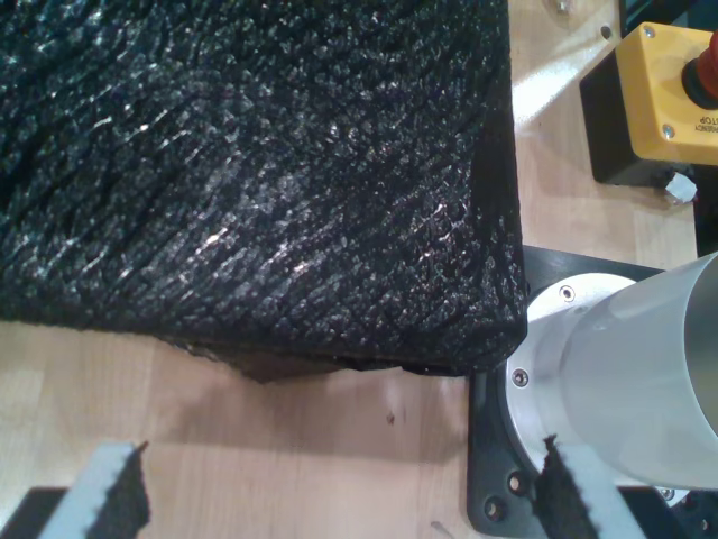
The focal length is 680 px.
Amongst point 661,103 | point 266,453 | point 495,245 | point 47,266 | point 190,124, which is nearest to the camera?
point 47,266

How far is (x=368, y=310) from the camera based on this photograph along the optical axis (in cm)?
23.6

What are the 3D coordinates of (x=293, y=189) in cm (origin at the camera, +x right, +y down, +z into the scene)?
(-2.3, -3.0, 24.0)

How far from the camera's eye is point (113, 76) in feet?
0.776

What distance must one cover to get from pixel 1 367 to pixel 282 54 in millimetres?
175

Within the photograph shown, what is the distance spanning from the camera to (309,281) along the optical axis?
232mm

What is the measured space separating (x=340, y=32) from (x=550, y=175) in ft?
0.576

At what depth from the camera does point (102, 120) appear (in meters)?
0.230

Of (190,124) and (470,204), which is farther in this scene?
(470,204)

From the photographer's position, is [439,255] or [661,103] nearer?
[439,255]

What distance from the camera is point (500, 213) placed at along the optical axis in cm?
26.9

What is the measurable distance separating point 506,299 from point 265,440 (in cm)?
12.9

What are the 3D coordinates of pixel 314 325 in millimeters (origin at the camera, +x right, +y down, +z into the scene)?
(-15, 17, 231)

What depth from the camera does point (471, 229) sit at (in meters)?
0.259

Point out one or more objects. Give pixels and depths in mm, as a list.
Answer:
- yellow emergency-stop box (673, 84): 358 mm
- mat (282, 168): 241 mm

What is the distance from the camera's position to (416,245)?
24.8 centimetres

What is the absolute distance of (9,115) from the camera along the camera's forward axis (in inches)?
8.82

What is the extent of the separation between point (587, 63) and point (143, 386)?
0.318 meters
